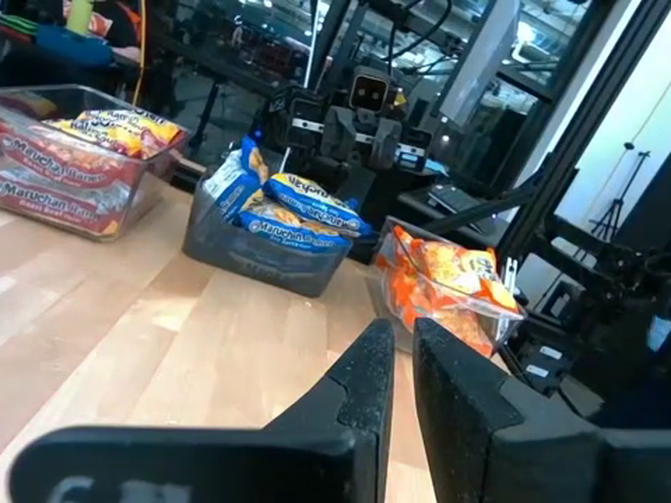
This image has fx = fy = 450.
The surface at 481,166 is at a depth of 144.4 in.
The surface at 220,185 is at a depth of 20.5 in.
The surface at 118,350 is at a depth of 14.0 in.
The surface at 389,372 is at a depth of 3.1 in.
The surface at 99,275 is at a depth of 17.1 in.
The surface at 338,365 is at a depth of 3.0 in.
